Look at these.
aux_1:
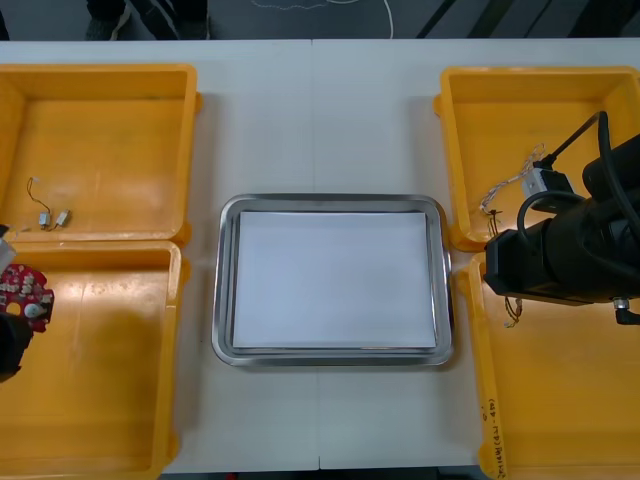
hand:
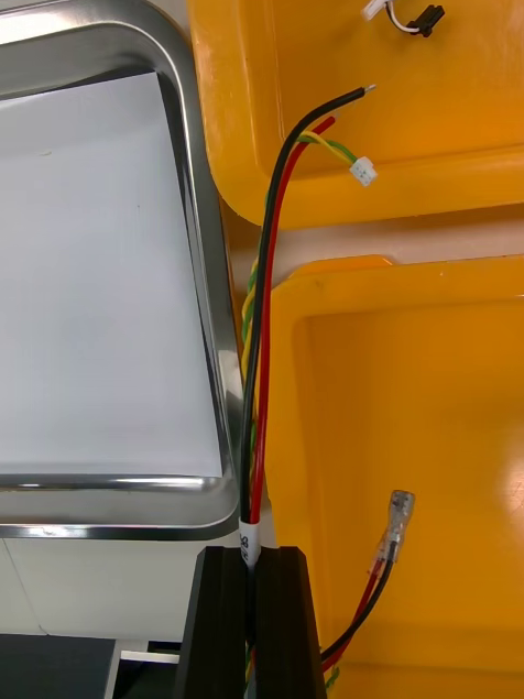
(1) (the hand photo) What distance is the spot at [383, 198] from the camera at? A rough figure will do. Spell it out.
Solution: One hundred thirty-seven millimetres
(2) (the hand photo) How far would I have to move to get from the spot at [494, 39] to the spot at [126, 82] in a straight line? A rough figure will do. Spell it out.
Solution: One hundred fifty-four millimetres
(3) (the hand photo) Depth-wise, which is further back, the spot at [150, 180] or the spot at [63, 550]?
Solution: The spot at [63, 550]
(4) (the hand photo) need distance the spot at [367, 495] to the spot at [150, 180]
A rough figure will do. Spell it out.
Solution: Two hundred eleven millimetres
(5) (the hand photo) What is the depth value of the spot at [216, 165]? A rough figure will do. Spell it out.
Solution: One hundred thirty-nine millimetres
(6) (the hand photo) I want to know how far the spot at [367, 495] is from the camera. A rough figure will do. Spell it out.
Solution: Two hundred fifty-nine millimetres
